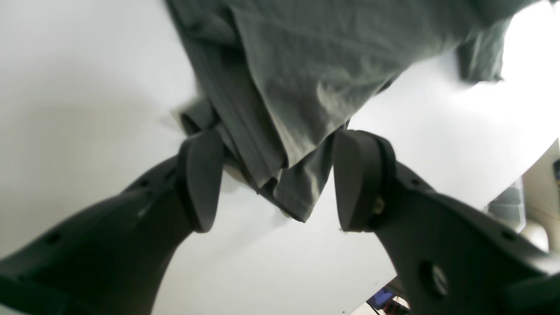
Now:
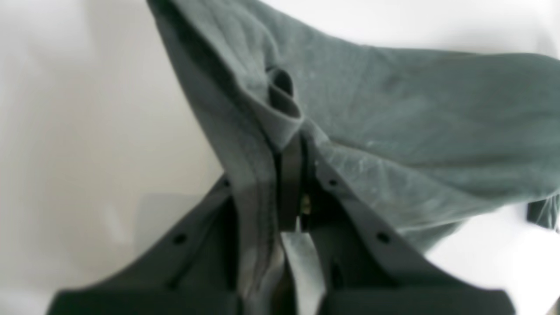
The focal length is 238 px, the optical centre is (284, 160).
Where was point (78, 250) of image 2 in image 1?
[72, 134]
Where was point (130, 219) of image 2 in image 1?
[102, 109]
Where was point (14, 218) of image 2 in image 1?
[21, 118]
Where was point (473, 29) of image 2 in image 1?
out of view
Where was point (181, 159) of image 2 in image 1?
[127, 63]
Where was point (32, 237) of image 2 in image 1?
[37, 129]
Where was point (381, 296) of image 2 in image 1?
on the gripper
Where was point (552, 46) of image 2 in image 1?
out of view
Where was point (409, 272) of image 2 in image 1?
on the gripper
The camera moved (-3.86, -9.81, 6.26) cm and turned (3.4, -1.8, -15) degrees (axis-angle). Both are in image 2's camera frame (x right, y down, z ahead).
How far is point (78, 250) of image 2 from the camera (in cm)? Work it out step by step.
In image 1: (72, 134)
Lens distortion: small
Corrected for the turn = (72, 134) rotated by (-3.4, 1.8, 15) degrees = (99, 98)
Shift in y = 98 - 250 = -152 px
Pixels from centre = 98 - 160 = -62 px
Depth = (focal length × move down - pixels from centre × move ahead) / shift = (238 × (-9.81) - (-62) × 6.26) / (-152) = (-2334.78 - (-388.12)) / (-152) = -1946.66 / (-152) = 12.8 cm
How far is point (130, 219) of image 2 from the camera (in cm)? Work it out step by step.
In image 1: (102, 109)
Lens distortion: small
Corrected for the turn = (102, 109) rotated by (-3.4, 1.8, 15) degrees = (133, 82)
Shift in y = 82 - 219 = -137 px
Pixels from centre = 82 - 160 = -78 px
Depth = (focal length × move down - pixels from centre × move ahead) / shift = (238 × (-9.81) - (-78) × 6.26) / (-137) = (-2334.78 - (-488.28)) / (-137) = -1846.5 / (-137) = 13.5 cm
